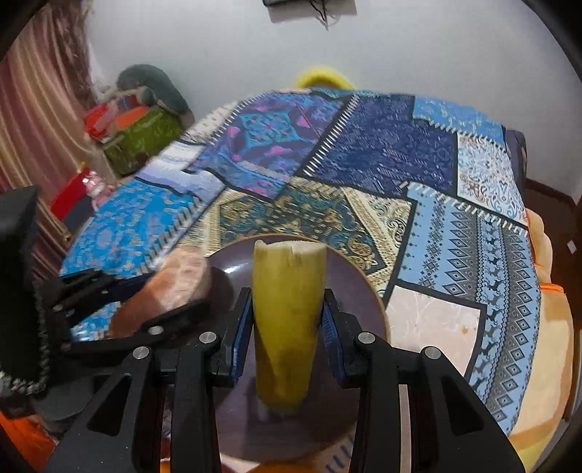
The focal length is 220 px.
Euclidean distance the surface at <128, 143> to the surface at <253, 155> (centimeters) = 120.4
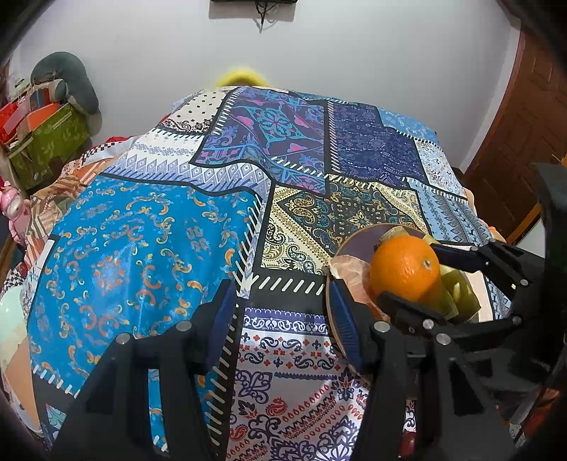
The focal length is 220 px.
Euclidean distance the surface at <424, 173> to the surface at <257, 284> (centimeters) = 38.3
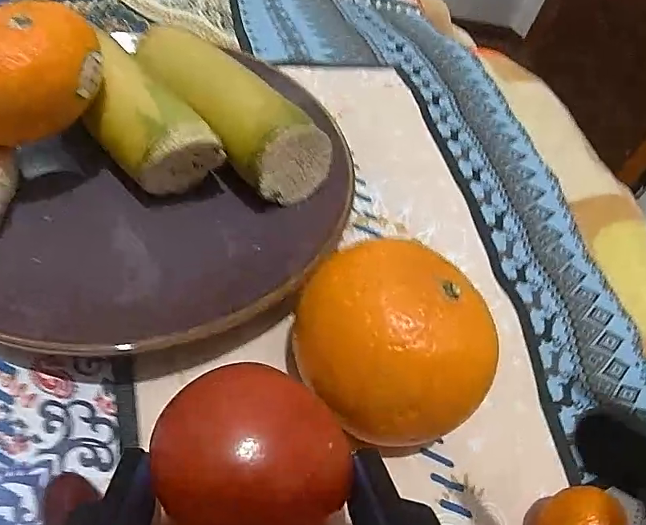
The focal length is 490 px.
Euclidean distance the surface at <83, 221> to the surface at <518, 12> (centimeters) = 228.9
